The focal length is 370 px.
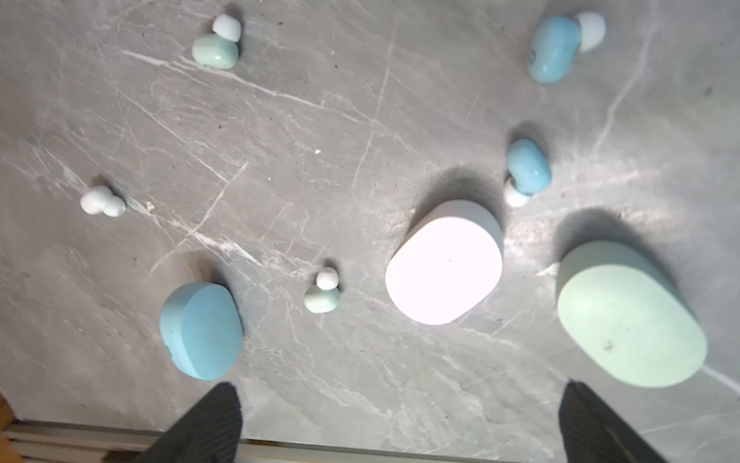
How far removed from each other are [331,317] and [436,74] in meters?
0.151

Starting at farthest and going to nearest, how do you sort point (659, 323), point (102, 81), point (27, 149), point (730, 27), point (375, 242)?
1. point (27, 149)
2. point (102, 81)
3. point (375, 242)
4. point (659, 323)
5. point (730, 27)

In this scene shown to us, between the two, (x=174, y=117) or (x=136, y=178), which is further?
(x=136, y=178)

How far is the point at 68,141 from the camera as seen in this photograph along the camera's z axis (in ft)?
0.857

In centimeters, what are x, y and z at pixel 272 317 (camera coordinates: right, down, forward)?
(-6.4, 5.1, 26.1)

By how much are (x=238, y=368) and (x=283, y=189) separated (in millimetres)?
155

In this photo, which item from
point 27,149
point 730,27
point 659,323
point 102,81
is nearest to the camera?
point 730,27

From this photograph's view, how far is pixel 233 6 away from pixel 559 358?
229 mm

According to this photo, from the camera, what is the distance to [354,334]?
0.784 ft

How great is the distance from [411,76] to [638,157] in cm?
9.7

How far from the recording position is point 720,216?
0.136 meters

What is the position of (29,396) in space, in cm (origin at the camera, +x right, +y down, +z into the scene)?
(-38.1, 17.0, 47.7)

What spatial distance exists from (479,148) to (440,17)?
0.176 feet

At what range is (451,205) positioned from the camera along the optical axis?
6.52 inches

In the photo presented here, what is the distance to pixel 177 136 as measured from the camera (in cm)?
22.3

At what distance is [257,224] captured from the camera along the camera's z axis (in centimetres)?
22.9

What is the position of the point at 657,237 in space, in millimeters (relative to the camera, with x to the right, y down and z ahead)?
(120, 2, 148)

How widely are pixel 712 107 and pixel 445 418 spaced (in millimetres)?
205

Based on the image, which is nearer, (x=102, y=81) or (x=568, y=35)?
(x=568, y=35)

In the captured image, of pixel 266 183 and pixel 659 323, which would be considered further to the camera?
pixel 266 183

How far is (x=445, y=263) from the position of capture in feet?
0.545

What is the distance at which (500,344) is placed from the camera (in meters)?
0.202

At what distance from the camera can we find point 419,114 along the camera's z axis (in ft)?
0.536
